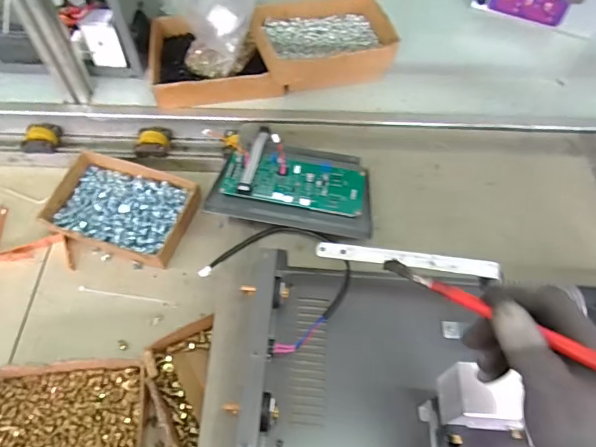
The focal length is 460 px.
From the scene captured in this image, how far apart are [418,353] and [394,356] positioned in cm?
2.9

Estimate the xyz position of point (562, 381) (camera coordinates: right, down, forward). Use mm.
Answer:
(153, 91, 268)

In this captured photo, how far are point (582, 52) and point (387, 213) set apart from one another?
0.562 meters

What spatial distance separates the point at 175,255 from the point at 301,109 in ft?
1.053

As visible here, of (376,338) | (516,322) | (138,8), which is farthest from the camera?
(138,8)

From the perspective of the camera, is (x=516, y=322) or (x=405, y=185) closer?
(x=516, y=322)

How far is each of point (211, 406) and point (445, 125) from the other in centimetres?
56.6

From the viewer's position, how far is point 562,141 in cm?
74.4

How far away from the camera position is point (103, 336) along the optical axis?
65.4 centimetres

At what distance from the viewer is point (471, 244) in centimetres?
65.9

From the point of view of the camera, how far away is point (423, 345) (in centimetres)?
56.3

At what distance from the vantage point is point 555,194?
690mm

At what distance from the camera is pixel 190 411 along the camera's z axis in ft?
1.883

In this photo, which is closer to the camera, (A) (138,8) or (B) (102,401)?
(B) (102,401)

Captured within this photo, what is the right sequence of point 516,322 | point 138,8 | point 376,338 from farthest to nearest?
point 138,8, point 376,338, point 516,322

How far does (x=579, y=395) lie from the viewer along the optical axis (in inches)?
10.34

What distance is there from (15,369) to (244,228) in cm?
35.3

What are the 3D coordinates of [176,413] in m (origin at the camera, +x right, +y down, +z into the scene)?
(-0.154, 0.240, 0.572)

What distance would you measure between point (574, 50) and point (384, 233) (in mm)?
583

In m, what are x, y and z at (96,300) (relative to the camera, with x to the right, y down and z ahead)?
(-0.306, 0.117, 0.683)

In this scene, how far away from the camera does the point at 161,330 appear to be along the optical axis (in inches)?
25.94

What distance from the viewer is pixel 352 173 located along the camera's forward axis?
0.677 meters

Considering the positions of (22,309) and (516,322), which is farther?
(22,309)
